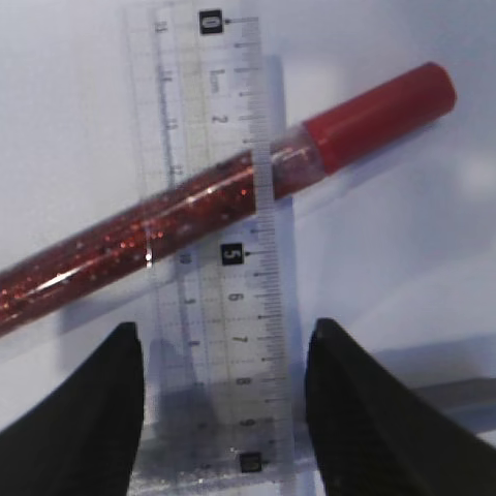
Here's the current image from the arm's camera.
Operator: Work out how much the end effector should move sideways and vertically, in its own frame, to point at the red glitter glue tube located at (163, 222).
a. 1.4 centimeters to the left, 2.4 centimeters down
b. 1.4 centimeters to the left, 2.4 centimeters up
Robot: b
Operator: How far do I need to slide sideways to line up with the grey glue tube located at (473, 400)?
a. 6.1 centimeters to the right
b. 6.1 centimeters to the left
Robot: a
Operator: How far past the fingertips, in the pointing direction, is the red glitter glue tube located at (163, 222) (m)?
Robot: 0.011 meters
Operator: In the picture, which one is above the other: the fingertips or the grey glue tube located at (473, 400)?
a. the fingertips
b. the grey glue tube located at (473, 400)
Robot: a
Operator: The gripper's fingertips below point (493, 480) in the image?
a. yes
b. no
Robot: b
